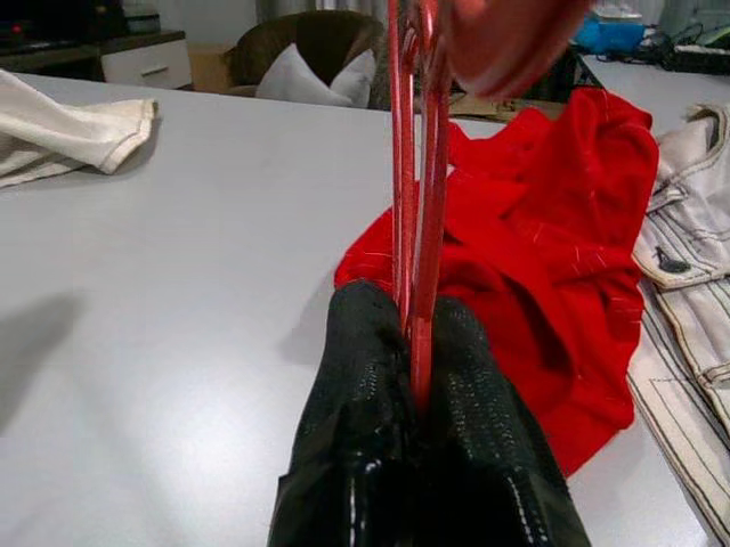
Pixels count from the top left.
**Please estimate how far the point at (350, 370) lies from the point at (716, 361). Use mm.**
259 millimetres.

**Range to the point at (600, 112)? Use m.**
0.354 metres.

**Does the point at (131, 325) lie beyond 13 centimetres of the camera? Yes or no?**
Yes.

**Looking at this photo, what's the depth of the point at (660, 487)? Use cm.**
19.8 centimetres.

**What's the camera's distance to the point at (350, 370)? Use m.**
0.063 metres.

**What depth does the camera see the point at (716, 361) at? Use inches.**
9.5 inches.

